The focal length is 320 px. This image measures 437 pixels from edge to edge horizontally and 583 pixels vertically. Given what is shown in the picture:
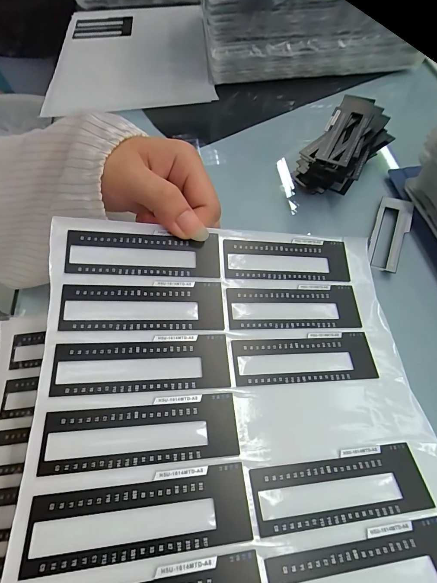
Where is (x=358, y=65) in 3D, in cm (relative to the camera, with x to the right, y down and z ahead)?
(17.3, -27.8, 39.7)

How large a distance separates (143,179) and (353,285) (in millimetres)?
150

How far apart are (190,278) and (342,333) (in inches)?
3.91

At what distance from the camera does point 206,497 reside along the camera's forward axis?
14.0 centimetres

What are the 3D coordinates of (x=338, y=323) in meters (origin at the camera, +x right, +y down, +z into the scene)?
(0.076, 0.020, 0.202)

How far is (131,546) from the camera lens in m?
0.125

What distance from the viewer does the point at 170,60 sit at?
459 millimetres

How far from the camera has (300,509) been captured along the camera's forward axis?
14.2 centimetres

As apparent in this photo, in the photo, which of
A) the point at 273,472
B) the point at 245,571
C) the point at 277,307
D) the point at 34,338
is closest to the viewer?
the point at 245,571

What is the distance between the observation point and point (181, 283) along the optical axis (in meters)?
0.188

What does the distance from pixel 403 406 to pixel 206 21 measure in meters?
0.428

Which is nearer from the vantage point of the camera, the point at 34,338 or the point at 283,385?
the point at 283,385

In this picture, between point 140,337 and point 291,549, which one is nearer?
point 291,549

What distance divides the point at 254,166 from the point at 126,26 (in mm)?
316

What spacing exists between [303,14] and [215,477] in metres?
0.439

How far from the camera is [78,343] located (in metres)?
0.163

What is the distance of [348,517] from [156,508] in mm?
85

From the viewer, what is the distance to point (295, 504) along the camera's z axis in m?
0.143

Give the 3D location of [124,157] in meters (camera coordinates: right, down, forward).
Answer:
(-0.056, -0.080, 0.193)

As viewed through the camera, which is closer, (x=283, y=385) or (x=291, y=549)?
(x=291, y=549)

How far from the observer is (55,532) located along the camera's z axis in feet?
0.406

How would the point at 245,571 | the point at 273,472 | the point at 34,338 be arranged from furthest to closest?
the point at 34,338 → the point at 273,472 → the point at 245,571

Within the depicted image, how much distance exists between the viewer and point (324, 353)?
7.50 inches
